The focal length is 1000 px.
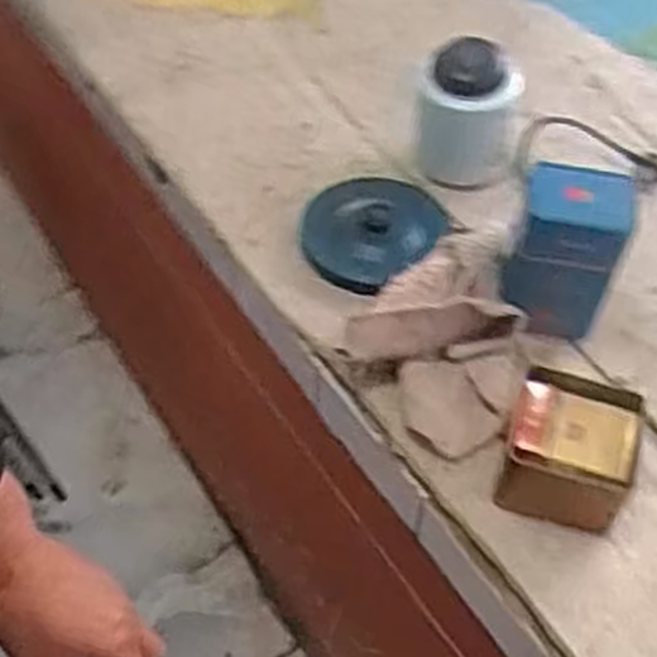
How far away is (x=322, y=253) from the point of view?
0.88 m

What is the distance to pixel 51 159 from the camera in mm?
1829

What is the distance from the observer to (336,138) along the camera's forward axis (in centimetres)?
101.4

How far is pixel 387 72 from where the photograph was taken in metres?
1.03

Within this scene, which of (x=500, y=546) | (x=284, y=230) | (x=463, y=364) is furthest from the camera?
(x=284, y=230)

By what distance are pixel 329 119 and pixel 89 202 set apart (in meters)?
0.90

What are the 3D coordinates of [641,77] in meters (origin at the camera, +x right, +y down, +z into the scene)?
(0.334, -0.266, 1.059)

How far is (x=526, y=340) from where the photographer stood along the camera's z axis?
827 millimetres

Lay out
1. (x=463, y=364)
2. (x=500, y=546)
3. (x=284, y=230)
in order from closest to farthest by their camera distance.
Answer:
(x=500, y=546) < (x=463, y=364) < (x=284, y=230)

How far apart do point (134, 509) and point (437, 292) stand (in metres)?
0.79

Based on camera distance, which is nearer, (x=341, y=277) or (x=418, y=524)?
(x=418, y=524)

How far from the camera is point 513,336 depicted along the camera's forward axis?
81.7 centimetres

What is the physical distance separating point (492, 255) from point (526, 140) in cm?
20.4

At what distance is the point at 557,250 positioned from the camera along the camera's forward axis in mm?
778

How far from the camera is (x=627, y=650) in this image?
67.6 centimetres

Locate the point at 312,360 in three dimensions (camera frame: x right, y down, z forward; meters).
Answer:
(-0.012, 0.028, 0.837)

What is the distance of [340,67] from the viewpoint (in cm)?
105.9

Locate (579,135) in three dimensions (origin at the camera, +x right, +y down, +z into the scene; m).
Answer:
(0.249, -0.189, 0.984)

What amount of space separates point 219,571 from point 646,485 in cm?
77.4

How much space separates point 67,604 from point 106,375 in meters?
1.00

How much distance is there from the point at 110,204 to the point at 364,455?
111.0cm

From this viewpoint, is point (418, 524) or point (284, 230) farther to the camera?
point (284, 230)
